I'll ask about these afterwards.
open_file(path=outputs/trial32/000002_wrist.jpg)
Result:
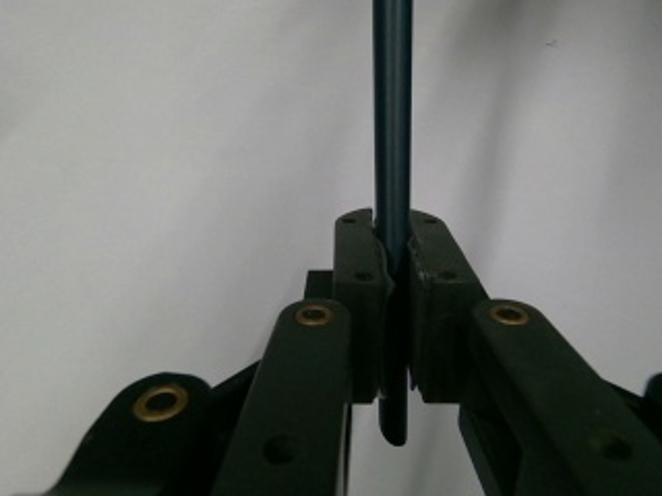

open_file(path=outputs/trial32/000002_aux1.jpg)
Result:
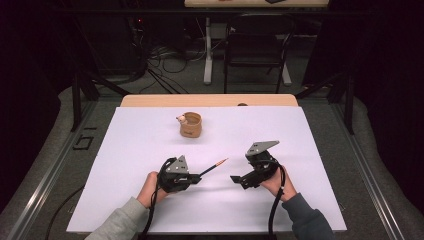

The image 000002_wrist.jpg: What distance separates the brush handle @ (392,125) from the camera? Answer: 7.9 cm
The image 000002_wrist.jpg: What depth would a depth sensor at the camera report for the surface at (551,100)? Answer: 18.0 cm
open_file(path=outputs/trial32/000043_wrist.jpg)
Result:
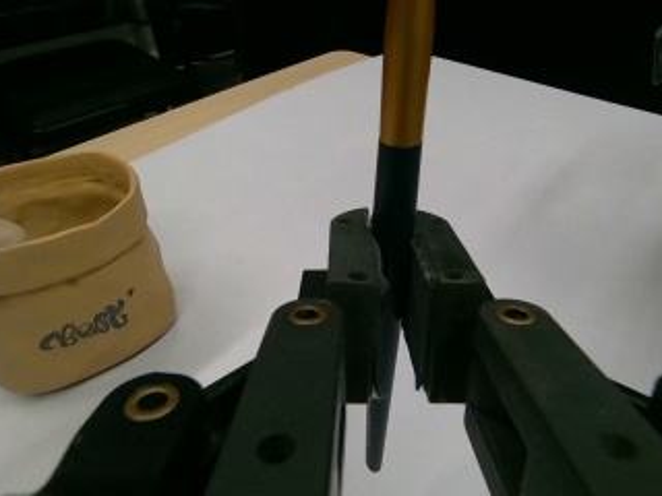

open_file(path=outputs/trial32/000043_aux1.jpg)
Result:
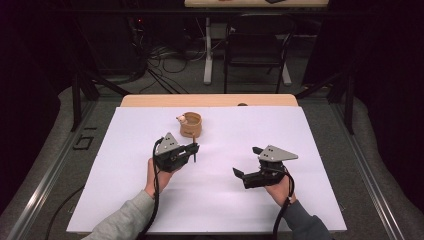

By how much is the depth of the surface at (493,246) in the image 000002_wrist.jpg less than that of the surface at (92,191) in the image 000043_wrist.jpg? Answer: 6.7 cm
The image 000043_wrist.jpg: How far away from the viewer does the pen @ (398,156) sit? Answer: 8.1 cm
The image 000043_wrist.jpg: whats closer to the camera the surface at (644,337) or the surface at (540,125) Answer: the surface at (644,337)
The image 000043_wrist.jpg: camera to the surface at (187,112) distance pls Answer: 46.5 cm
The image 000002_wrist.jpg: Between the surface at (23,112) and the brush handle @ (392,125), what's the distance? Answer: 17.1 cm
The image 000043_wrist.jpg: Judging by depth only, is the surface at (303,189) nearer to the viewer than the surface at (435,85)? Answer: yes
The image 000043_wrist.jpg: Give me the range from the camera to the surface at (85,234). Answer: 16.8 cm
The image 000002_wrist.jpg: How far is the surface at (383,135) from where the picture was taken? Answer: 8.0 cm
